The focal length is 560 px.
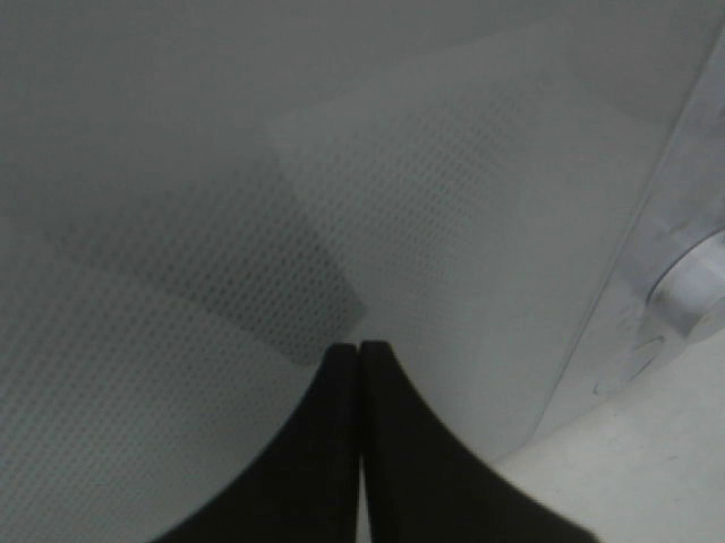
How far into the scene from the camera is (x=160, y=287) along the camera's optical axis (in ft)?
0.321

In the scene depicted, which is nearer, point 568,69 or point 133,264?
point 133,264

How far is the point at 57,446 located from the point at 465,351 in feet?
0.371

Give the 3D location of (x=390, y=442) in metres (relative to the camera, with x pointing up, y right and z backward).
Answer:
(-0.028, 0.004, -0.080)

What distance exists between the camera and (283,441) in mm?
81

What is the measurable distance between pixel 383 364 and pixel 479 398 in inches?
4.35

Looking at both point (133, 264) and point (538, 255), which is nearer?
point (133, 264)

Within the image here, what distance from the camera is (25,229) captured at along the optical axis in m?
0.081

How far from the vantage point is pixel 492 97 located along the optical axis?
11.6 centimetres

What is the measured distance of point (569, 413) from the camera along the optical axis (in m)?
0.277

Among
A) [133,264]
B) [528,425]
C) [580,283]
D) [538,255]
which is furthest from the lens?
[528,425]

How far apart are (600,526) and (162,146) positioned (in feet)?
0.886

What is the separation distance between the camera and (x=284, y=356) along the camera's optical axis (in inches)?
4.99

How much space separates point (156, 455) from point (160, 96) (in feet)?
0.266

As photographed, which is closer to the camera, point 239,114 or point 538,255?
point 239,114

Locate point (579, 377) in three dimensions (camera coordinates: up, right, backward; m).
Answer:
(-0.058, 0.097, -0.250)

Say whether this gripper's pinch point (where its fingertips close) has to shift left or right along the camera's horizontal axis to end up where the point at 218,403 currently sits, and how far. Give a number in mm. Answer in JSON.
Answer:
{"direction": "left", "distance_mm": 31}

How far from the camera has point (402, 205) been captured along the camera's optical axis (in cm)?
11.9

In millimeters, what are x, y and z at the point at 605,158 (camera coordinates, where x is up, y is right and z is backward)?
(24, 66, -151)

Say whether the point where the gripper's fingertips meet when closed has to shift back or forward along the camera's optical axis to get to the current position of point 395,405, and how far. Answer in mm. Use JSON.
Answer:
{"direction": "back", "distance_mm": 31}

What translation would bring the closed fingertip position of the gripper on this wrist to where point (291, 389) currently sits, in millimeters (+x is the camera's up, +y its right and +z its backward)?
(-3, -17, -15)

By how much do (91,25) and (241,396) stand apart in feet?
0.274

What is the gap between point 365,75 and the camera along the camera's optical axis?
0.096 metres

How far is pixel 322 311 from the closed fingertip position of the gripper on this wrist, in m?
0.020

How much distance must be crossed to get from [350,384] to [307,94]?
0.050 meters

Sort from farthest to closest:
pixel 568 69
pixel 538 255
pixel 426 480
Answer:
pixel 538 255
pixel 568 69
pixel 426 480

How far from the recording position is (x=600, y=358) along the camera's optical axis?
0.245 m
